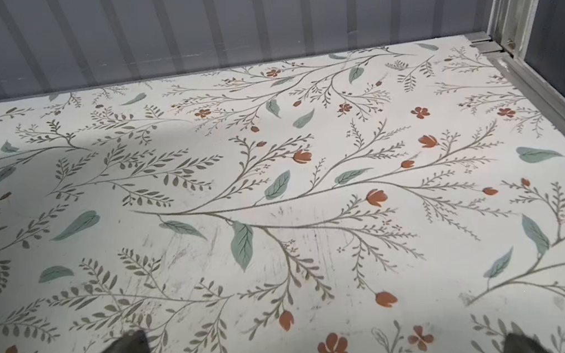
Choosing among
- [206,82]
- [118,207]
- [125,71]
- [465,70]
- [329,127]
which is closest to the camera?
[118,207]

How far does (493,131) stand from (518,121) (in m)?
0.03

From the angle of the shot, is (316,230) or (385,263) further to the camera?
(316,230)

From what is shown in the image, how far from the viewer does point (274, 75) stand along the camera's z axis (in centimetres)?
41.2

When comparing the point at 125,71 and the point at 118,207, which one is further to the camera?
the point at 125,71

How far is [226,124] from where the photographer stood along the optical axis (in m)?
0.36

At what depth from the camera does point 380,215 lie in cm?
25.4

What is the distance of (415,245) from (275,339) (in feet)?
0.33

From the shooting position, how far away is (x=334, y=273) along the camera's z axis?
23.0 cm

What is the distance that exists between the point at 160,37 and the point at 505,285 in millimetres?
436

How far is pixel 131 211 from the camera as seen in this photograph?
0.972 ft

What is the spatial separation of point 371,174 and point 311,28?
0.807 ft

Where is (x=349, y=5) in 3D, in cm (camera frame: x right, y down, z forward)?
(8.3, -19.7, 43.8)

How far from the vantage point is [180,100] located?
0.40 metres

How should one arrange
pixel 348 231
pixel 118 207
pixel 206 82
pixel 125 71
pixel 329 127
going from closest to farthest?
pixel 348 231, pixel 118 207, pixel 329 127, pixel 206 82, pixel 125 71

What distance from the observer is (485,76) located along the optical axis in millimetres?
348

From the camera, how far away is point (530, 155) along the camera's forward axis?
267mm

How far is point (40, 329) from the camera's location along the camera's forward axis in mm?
241

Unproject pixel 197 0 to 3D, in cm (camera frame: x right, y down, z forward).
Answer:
(-9.6, -19.2, 43.6)

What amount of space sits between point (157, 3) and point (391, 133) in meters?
0.31

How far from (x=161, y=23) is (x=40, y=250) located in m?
0.28

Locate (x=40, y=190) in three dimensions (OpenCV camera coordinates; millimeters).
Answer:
(-193, 8, 332)

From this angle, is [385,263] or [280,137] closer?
[385,263]
